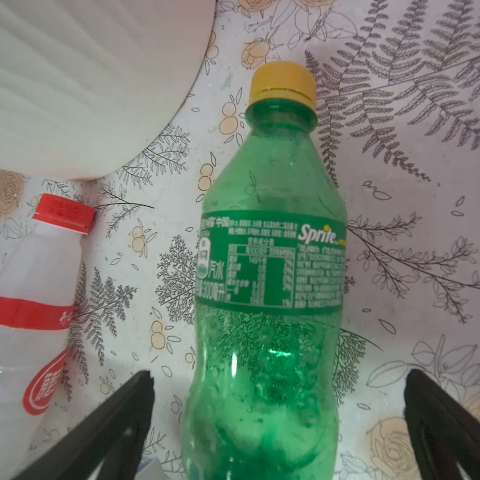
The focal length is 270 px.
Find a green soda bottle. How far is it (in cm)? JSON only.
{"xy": [261, 405], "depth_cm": 8.6}
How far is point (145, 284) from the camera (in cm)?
17.5
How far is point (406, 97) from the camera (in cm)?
13.6
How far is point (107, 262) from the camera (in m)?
0.188
